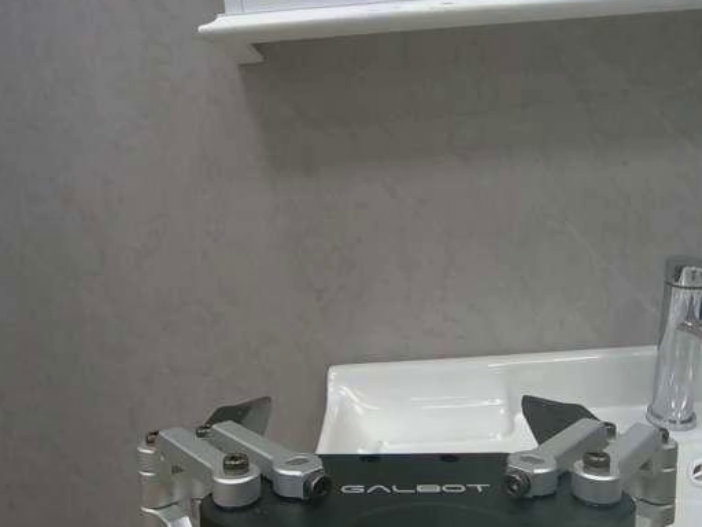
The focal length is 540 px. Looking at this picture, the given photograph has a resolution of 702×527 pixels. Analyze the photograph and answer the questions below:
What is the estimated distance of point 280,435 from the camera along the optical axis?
0.700 metres

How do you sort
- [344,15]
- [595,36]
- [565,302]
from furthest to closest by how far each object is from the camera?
1. [565,302]
2. [595,36]
3. [344,15]

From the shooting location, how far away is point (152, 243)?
2.169 ft

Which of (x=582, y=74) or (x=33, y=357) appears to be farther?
(x=33, y=357)

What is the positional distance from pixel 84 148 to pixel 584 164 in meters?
0.581

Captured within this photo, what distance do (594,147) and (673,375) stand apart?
10.53 inches

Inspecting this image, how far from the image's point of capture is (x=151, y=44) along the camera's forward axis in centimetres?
61.9

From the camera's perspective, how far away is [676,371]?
56.9cm

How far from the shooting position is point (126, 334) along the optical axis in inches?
26.96

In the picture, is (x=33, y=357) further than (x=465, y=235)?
Yes

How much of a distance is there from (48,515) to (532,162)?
788 mm

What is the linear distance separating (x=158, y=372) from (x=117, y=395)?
0.066m

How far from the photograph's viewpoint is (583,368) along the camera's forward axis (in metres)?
0.631

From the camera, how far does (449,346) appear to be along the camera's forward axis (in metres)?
0.661

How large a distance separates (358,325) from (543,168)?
286 mm

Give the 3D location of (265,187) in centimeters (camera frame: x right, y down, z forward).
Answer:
(-10.0, -8.8, 63.9)

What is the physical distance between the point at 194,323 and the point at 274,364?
112 mm

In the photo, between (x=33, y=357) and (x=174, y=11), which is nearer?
(x=174, y=11)

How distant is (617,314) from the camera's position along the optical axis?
64.1 cm

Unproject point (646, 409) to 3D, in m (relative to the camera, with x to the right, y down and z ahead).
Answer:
(0.349, 0.172, 0.617)

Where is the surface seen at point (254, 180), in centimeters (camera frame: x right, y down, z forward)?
(-11.2, -9.6, 63.9)

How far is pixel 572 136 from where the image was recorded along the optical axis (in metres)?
0.607

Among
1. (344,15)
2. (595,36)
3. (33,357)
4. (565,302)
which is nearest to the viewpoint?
(344,15)
